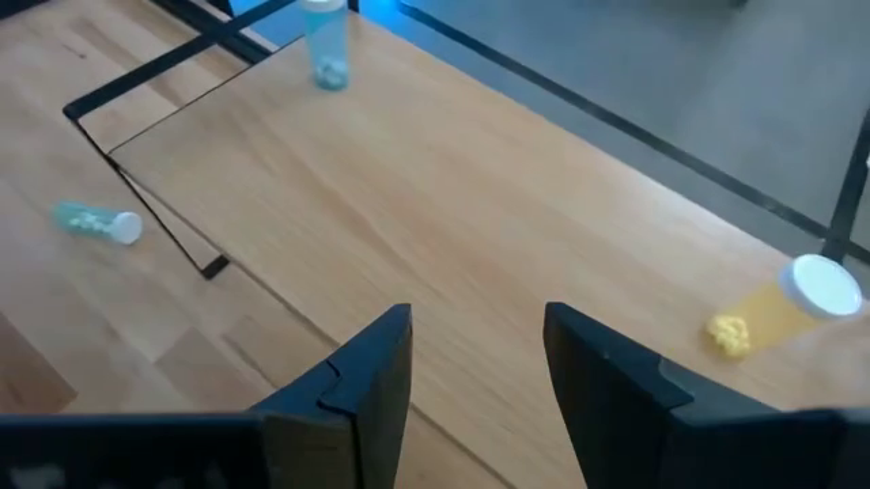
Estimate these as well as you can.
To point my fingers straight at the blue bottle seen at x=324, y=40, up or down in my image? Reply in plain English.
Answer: Up, in the camera frame.
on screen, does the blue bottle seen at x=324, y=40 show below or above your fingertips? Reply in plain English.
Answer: In the photo, the blue bottle seen at x=324, y=40 is above the fingertips.
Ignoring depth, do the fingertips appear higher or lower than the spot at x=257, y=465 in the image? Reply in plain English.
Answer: In the image, the fingertips appear higher than the spot at x=257, y=465.
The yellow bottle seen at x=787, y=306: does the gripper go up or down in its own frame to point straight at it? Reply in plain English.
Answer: You'd move down.
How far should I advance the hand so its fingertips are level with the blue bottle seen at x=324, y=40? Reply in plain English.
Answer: The blue bottle seen at x=324, y=40: 191 millimetres.
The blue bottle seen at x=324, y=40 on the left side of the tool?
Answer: yes
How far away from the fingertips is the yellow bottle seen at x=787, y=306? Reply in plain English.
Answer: I'd put it at 145 millimetres.
